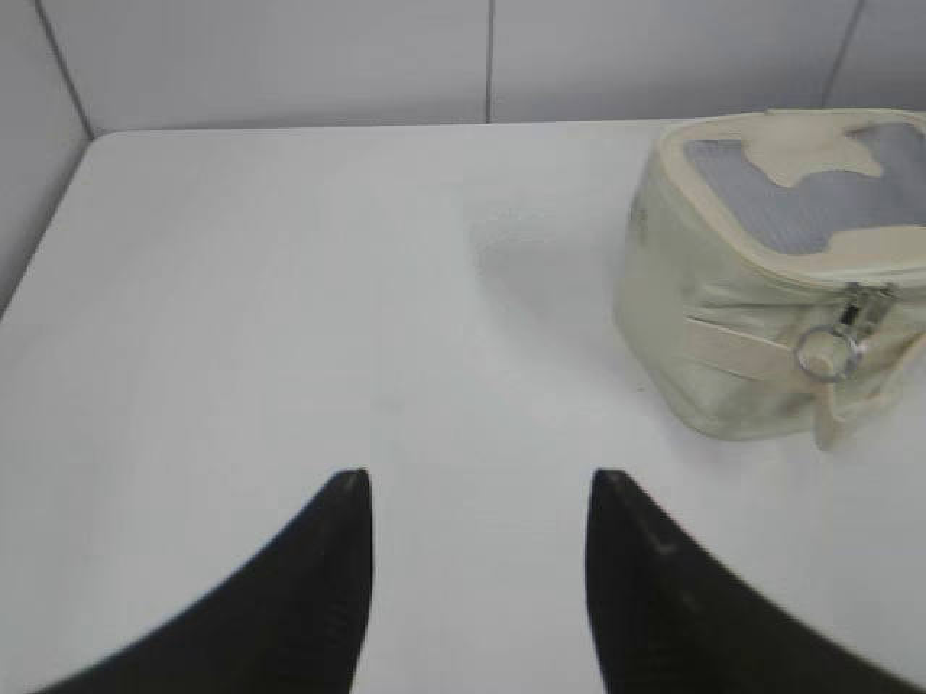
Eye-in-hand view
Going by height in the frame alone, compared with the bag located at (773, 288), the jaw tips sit lower.
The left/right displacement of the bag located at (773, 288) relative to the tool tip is 12 centimeters to the right.
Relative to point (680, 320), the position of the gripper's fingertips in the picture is lower.
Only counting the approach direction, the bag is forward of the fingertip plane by 17 centimeters.
